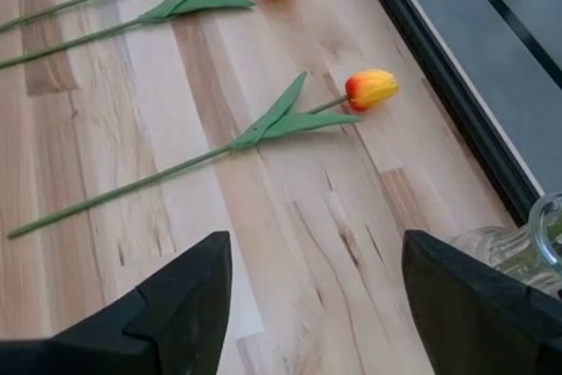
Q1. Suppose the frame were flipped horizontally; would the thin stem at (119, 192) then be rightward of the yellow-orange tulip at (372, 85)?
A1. yes

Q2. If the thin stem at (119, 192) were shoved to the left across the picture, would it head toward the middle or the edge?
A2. the edge

